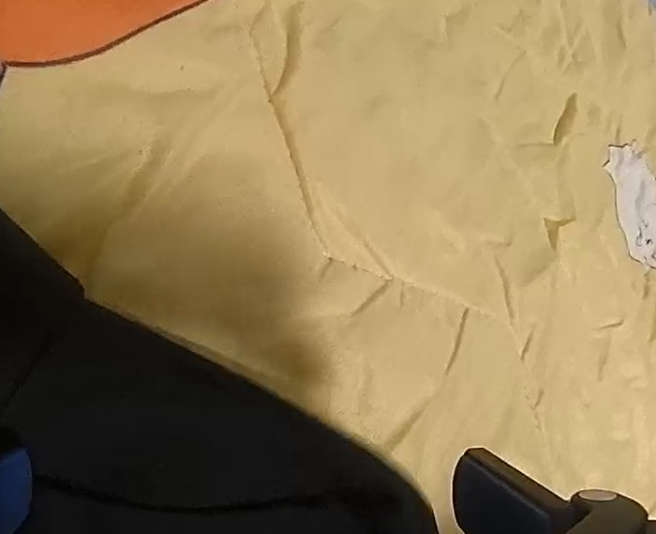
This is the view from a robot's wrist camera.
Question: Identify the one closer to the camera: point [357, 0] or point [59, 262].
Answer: point [59, 262]

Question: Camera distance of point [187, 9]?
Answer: 18.3 cm

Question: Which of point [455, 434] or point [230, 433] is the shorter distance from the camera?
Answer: point [230, 433]

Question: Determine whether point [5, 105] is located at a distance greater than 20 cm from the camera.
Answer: no

